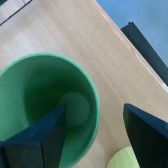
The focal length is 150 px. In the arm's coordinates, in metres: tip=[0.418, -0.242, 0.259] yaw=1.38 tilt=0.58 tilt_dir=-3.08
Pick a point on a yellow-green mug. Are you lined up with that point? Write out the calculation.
Yellow-green mug: pixel (125, 158)
Spot straight below the gripper: (102, 113)
Error right in the image ≈ 0.030 m
Error up in the image ≈ -0.062 m
Image right, in the arm's axes = (cos(yaw), sin(yaw)) = (cos(1.38), sin(1.38)) = (0.190, 0.982)
Image up, in the arm's axes = (-sin(yaw), cos(yaw)) = (-0.982, 0.190)
Move = error right · image right + error up · image up = 0.030 · (0.190, 0.982) + (-0.062) · (-0.982, 0.190) = (0.067, 0.018) m
Target = tip + move = (0.418, -0.242) + (0.067, 0.018) = (0.485, -0.224) m
Distance to move = √(0.067² + 0.018²) = 0.069 m
Lined up (within 0.02 m)? 0.069 ≥ 0.02, so no
